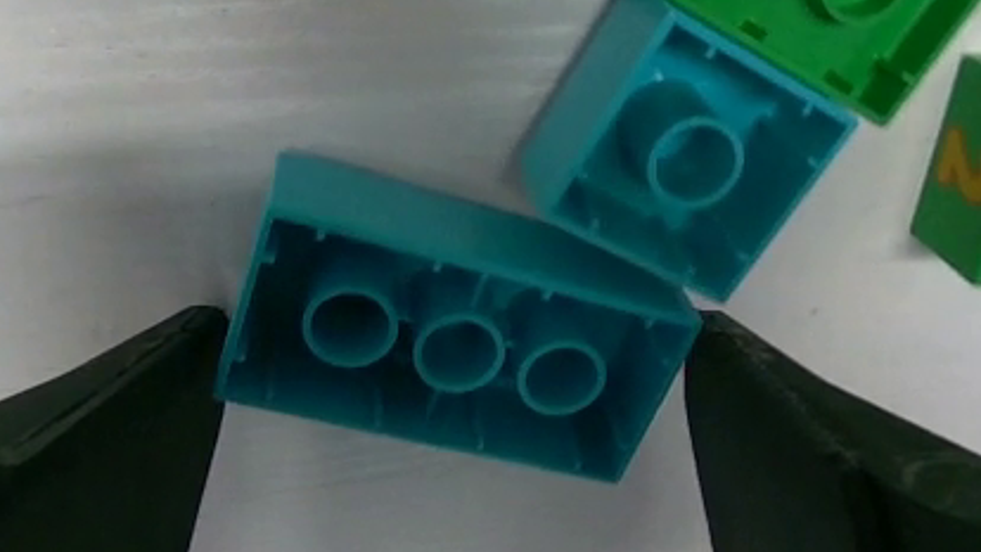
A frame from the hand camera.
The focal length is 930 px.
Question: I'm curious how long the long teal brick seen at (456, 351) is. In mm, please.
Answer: Looks like 61 millimetres.

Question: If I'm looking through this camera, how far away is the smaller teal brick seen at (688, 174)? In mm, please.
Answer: Roughly 128 millimetres from the viewpoint.

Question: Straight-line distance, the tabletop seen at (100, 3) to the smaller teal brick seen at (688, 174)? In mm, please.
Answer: Somewhere around 84 millimetres.

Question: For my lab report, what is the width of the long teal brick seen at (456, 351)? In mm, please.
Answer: I'd estimate 36 millimetres.

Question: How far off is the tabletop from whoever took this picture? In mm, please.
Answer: It's 126 millimetres away.

